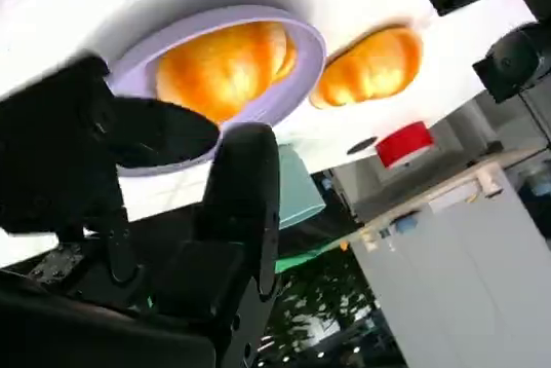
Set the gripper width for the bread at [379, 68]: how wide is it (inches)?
It measures about 2.1 in.
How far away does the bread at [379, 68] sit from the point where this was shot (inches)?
About 13.8 in.
